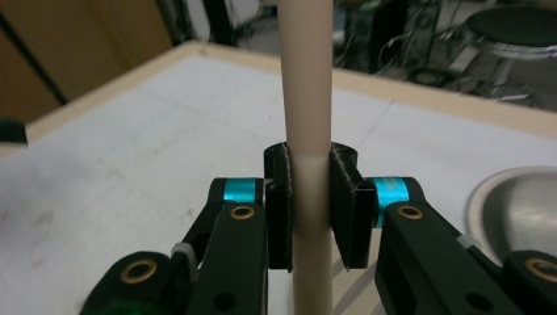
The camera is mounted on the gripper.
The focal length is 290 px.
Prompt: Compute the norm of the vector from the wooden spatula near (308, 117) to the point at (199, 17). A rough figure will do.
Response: ~179 cm.

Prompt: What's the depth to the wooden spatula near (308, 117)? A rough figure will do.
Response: ~9 cm.

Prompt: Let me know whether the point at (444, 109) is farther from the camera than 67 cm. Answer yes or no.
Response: No.

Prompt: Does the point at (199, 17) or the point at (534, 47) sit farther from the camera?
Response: The point at (199, 17).

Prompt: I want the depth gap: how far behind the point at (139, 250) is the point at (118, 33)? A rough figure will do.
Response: ~136 cm.

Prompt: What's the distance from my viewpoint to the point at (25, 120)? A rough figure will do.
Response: ~145 cm.

